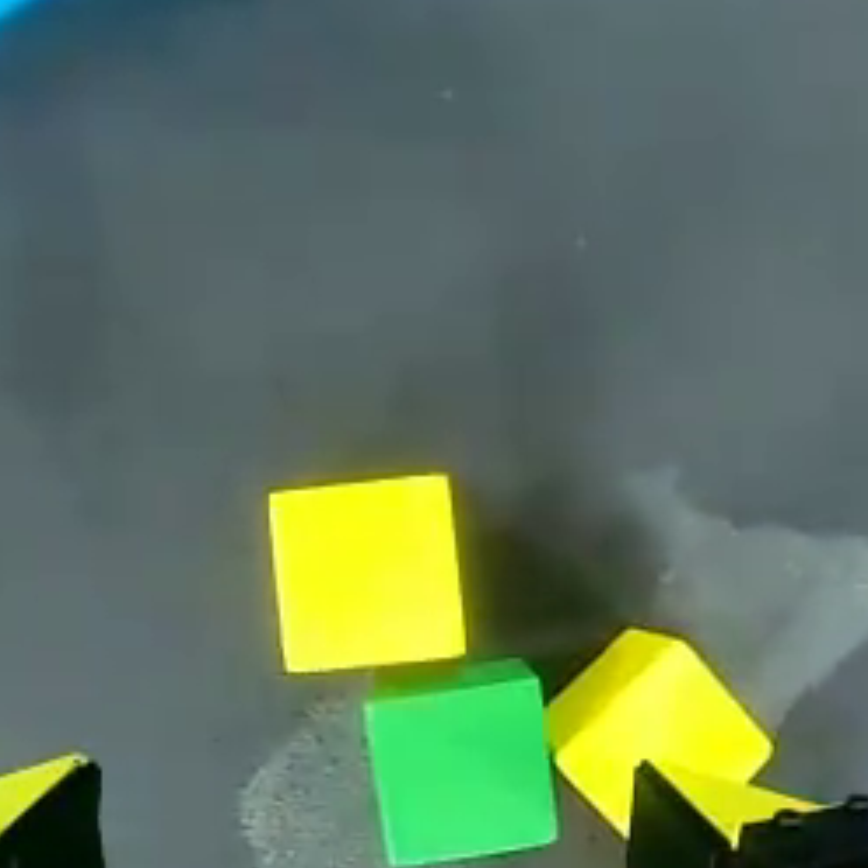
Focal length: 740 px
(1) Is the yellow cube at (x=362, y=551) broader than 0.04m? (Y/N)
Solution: N
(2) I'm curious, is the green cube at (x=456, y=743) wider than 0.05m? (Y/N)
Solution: N
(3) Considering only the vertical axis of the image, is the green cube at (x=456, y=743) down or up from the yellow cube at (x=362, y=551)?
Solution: down
